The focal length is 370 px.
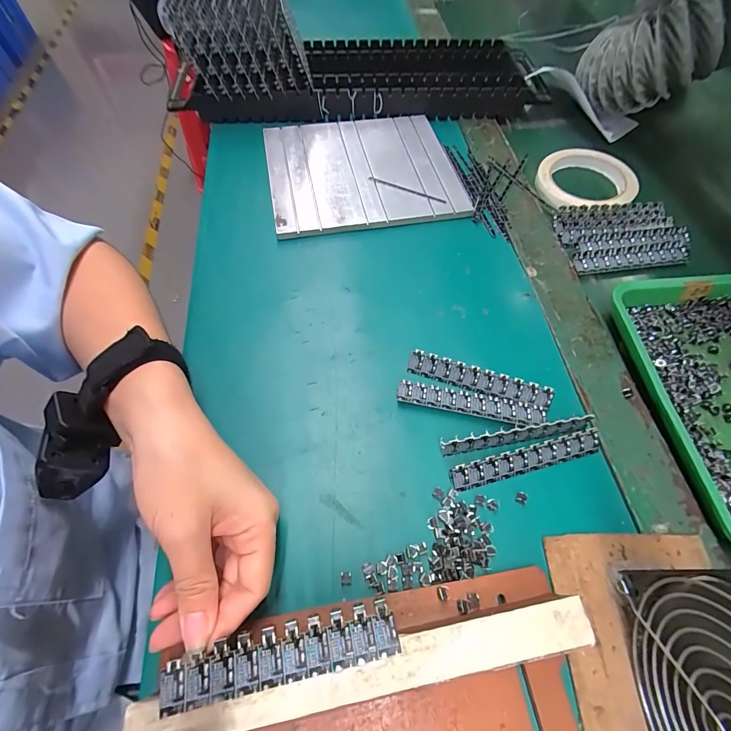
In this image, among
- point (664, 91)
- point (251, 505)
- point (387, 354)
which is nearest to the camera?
point (251, 505)

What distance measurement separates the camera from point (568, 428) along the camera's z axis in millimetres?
268

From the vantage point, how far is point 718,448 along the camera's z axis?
0.27 m

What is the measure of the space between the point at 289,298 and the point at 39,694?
0.948 ft

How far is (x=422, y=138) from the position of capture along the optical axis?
452 millimetres

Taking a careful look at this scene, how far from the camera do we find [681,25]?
36.3 cm

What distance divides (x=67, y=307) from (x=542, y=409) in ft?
1.10

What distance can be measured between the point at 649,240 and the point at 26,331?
521 mm

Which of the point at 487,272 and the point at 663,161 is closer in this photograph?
the point at 487,272

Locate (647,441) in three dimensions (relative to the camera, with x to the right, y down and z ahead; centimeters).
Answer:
(20.4, 5.5, 27.0)

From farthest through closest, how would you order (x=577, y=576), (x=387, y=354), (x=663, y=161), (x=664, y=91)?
(x=663, y=161)
(x=664, y=91)
(x=387, y=354)
(x=577, y=576)

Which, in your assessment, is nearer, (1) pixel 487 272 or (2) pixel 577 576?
(2) pixel 577 576

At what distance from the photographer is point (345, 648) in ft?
0.58

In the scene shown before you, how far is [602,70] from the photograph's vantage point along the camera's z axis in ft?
1.38

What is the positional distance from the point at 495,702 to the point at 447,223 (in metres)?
0.37

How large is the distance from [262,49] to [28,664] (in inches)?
21.27

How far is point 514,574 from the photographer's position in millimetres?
223

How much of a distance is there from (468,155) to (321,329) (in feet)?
0.97

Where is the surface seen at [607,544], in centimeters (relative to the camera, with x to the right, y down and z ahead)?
(15.3, 11.3, 23.6)

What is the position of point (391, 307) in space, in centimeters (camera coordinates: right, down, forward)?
(2.3, -5.1, 32.5)

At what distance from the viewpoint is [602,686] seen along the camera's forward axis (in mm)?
202

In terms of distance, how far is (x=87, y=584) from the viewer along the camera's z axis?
241 mm

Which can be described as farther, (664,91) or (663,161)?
(663,161)
